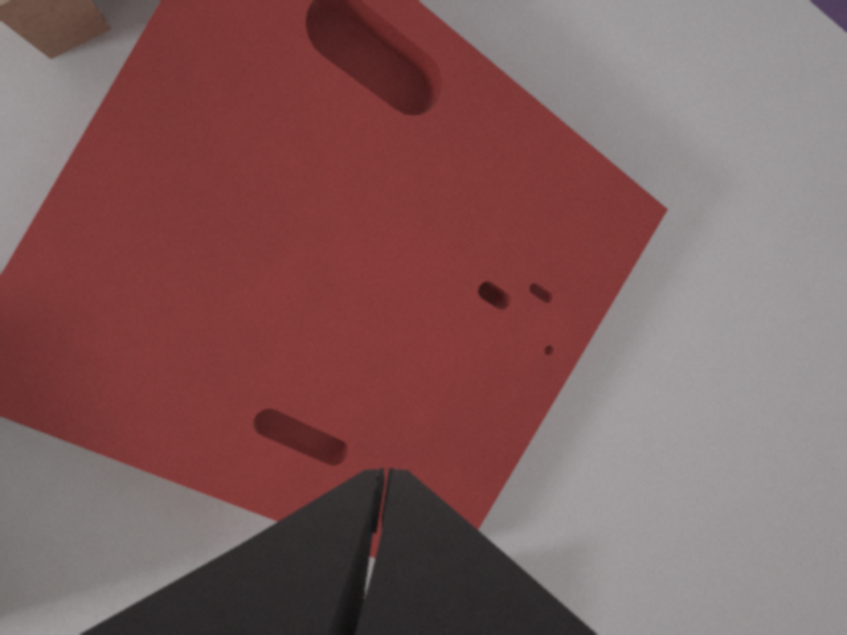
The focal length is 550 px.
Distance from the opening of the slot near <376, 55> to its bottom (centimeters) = 2.0 cm
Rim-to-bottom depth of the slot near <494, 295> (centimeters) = 1.5 cm
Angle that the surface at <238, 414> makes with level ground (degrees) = 0°
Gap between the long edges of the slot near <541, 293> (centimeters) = 0.5 cm
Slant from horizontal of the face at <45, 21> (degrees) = 90°
